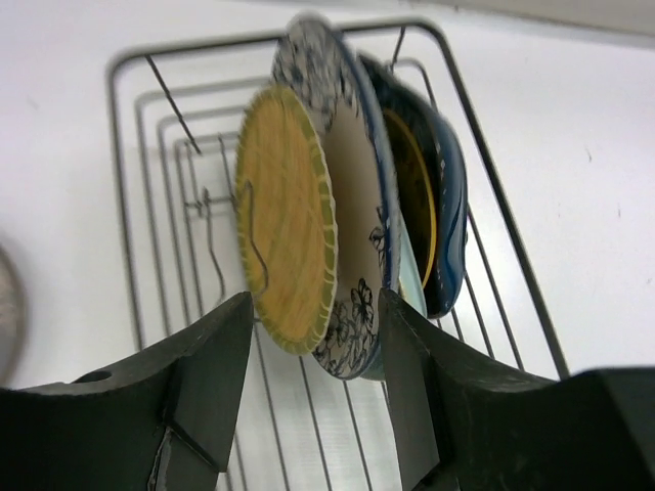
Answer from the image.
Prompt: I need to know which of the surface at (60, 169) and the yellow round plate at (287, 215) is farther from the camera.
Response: The surface at (60, 169).

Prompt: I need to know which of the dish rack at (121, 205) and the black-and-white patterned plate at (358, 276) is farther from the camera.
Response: The dish rack.

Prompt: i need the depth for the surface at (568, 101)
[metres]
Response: 0.449m.

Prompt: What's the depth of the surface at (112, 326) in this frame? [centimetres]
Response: 33.4cm.

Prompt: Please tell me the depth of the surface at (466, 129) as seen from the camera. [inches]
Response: 16.7in.

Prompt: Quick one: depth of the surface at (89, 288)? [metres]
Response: 0.340m.

